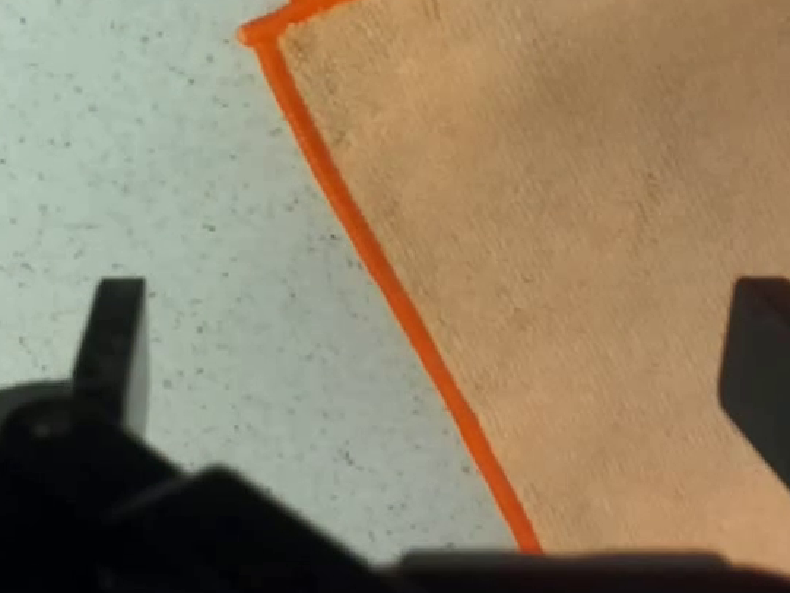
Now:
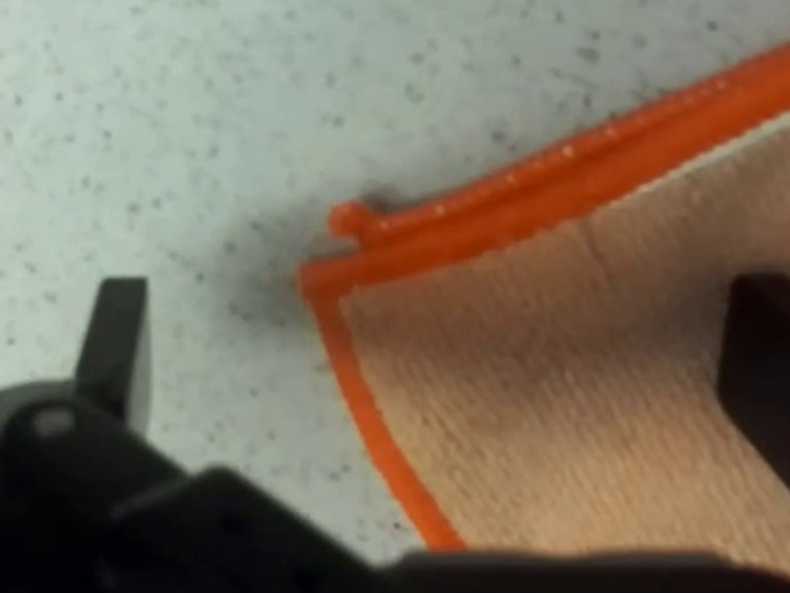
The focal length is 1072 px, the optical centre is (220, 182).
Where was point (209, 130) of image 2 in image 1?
out of view
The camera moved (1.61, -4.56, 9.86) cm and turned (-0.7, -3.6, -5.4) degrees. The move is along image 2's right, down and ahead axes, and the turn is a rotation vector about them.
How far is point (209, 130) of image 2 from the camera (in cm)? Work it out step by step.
Same point in image 1: out of view, so can't triangulate
Depth ≈ 17.1 cm
